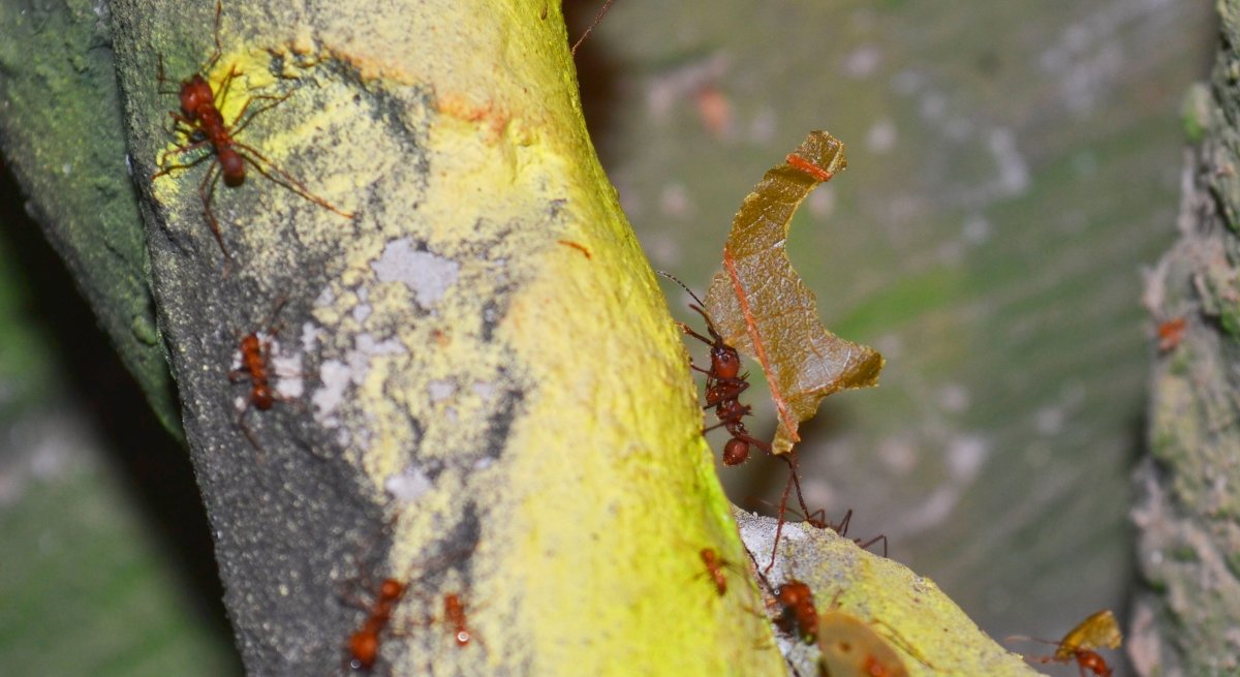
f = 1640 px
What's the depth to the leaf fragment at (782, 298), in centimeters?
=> 10.5 centimeters
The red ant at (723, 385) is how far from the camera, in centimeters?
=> 11.9 centimeters
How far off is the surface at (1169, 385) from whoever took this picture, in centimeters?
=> 13.7 centimeters
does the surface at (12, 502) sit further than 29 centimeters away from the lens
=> No
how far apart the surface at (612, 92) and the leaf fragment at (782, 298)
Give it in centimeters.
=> 5.5 centimeters
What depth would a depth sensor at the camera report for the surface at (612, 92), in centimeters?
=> 15.5 centimeters
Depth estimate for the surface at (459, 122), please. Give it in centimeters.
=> 8.6 centimeters
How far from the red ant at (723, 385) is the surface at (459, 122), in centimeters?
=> 3.9 centimeters
